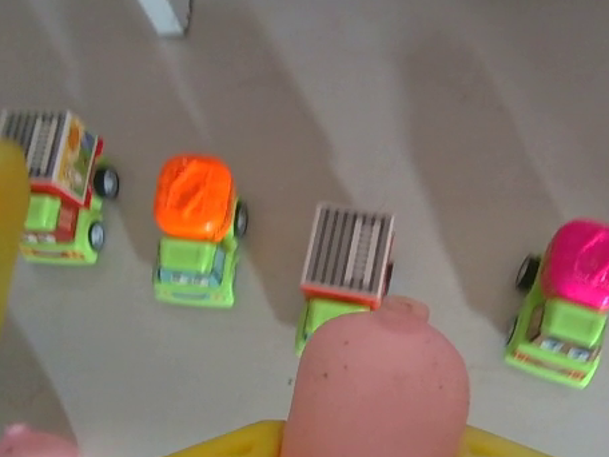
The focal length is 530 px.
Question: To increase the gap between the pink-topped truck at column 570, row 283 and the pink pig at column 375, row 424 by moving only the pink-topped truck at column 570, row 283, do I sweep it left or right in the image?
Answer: right

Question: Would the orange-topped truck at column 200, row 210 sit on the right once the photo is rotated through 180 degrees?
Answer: yes

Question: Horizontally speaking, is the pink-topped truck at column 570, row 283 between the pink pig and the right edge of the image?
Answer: yes

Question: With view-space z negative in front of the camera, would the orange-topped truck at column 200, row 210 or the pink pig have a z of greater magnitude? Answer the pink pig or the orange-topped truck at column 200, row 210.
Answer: the orange-topped truck

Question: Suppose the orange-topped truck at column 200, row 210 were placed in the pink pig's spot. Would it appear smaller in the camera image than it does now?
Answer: no

